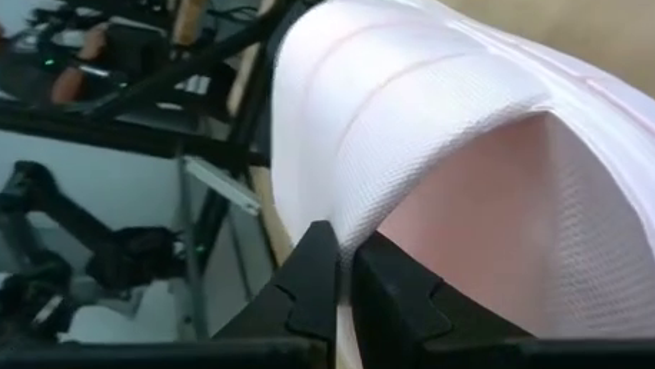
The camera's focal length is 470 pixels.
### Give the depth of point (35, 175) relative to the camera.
82.1 cm.

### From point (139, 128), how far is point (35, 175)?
31.6 cm.

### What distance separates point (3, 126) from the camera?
58.1 cm.

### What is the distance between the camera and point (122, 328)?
367.3 cm.

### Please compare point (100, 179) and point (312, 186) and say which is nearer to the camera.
Point (312, 186).

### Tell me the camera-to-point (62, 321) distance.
59.1 cm.

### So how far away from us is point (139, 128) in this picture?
65.4 cm.

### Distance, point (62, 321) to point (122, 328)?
347.4 cm.

